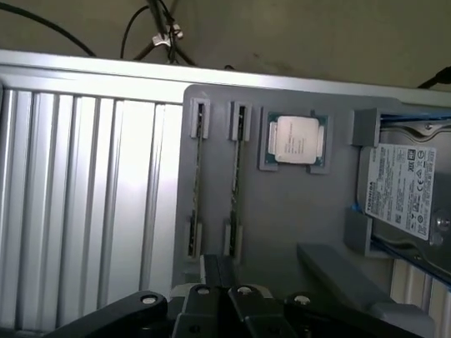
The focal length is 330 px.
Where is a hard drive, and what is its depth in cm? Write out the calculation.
Pixel: (409, 173)
Edges: (406, 121), (406, 260)
Apparent size = 260 - 121 = 139 px
Physical size ~ 10.3 cm
Depth = focal length * physical size / apparent size = 330 * 10.3 / 139 = 24.5 cm
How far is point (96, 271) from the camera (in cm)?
32.1
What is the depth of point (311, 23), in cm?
117.4
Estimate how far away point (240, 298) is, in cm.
10.2
